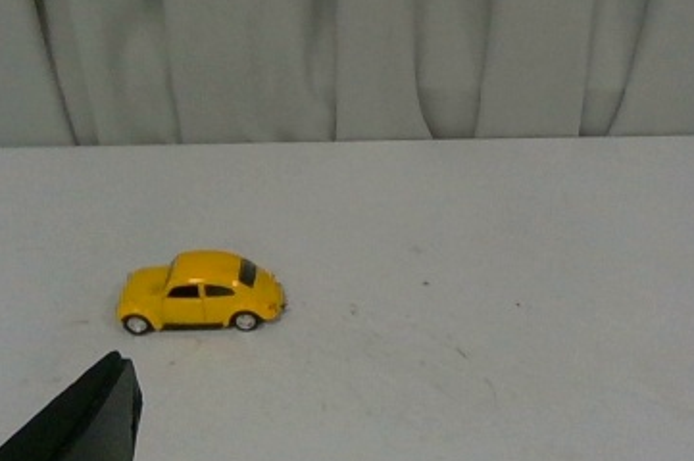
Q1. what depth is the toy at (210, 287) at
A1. 18.0 inches.

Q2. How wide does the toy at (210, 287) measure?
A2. 1.9 inches.

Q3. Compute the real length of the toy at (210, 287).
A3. 3.9 inches.

